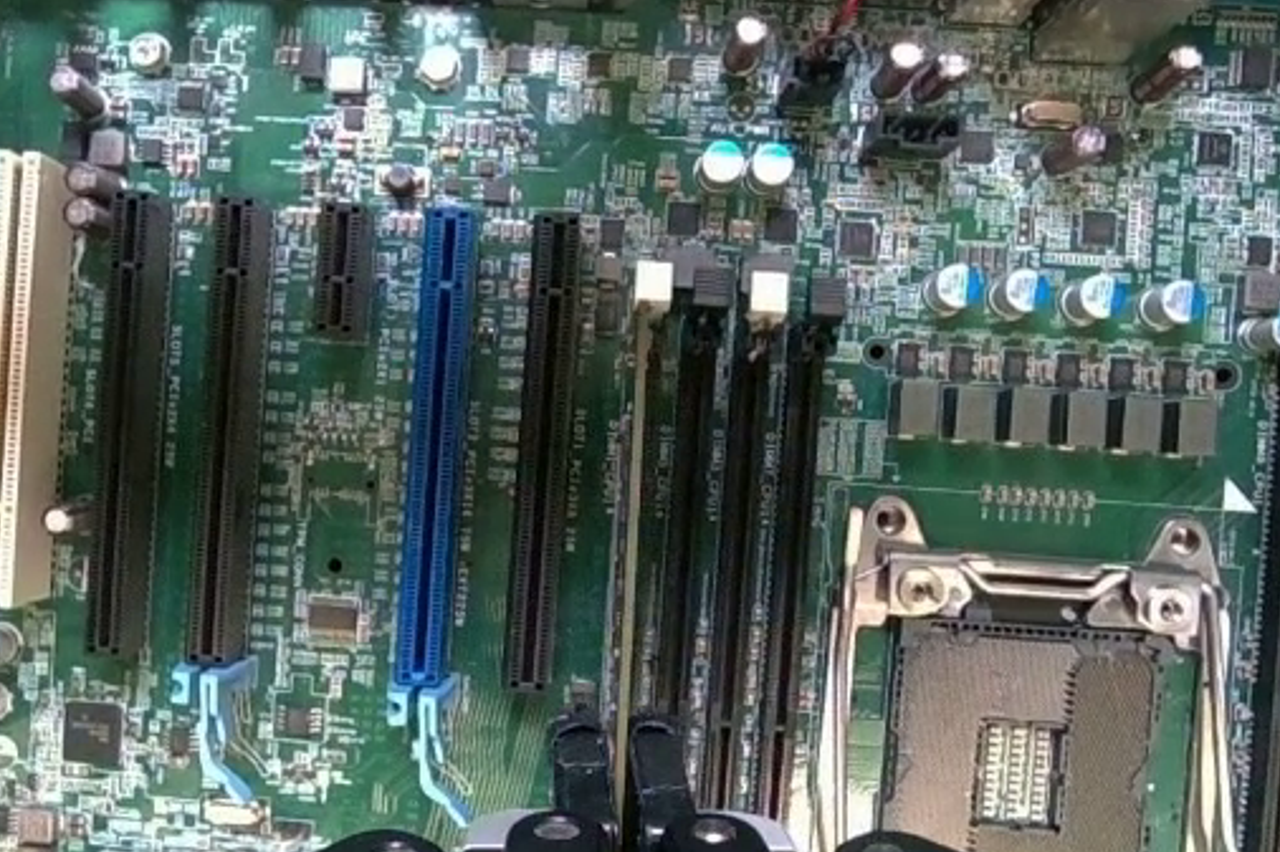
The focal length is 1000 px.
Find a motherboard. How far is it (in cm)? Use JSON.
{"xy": [330, 486], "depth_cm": 19.7}
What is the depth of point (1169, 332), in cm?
18.9
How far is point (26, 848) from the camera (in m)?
0.199
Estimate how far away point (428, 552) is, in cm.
18.8
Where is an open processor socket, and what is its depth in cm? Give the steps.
Location: (1028, 736)
Endpoints: (824, 699), (1227, 738)
Span in pixels = √((1227 - 824)² + (738 - 699)²) = 405 px
Real span ≈ 7.7 cm
Distance from the camera = focal length × real span / span in pixels = 1000 × 7.7 / 405 = 19.0 cm
